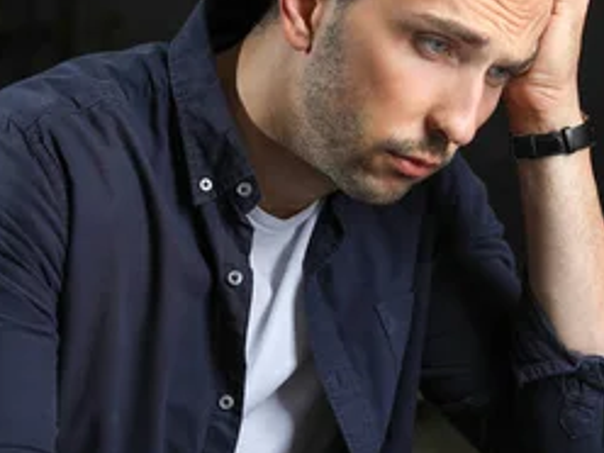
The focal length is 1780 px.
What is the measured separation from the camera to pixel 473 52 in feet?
4.64

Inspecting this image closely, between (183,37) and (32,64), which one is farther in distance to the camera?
(32,64)

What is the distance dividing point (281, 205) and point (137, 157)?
151mm

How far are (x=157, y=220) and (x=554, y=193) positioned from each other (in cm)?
37

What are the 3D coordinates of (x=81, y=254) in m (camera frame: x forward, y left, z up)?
(1.41, 0.18, -0.02)

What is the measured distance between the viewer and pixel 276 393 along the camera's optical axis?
1.57 m

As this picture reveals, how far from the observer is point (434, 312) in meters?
1.65

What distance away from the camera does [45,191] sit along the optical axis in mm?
1388

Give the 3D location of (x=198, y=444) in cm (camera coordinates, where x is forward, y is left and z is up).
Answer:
(150, 9, -19)

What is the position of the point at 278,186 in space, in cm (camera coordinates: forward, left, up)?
(156, 2, 4)

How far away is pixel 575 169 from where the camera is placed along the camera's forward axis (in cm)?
160

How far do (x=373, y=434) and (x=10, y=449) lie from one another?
438 millimetres

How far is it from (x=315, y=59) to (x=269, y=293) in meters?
0.22

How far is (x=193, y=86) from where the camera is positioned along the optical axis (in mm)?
1539

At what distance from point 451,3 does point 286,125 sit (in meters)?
0.20

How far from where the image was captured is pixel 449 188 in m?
1.66

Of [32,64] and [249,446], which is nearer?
[249,446]

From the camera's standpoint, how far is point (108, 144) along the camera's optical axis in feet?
4.79

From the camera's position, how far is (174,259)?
1.48 meters

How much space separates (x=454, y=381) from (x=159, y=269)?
12.9 inches

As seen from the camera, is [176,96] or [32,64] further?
[32,64]
